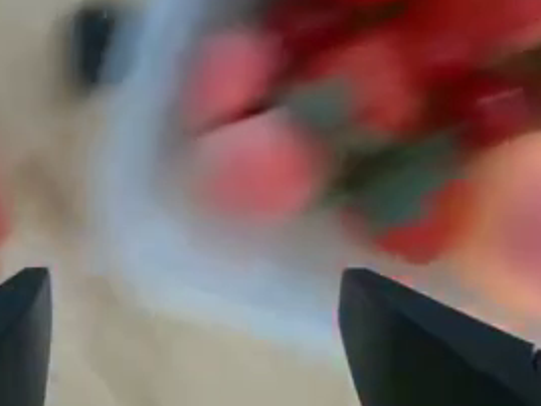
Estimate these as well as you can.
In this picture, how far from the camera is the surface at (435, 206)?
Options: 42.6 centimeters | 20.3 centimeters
20.3 centimeters
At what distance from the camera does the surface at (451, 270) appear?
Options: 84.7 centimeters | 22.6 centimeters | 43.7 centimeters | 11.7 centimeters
22.6 centimeters
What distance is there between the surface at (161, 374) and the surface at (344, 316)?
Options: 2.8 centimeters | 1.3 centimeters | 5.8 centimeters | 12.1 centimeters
12.1 centimeters
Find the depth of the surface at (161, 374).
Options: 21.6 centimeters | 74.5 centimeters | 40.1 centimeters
21.6 centimeters
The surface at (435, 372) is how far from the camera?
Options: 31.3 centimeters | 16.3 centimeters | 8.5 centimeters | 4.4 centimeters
8.5 centimeters
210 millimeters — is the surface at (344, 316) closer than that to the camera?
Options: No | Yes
Yes
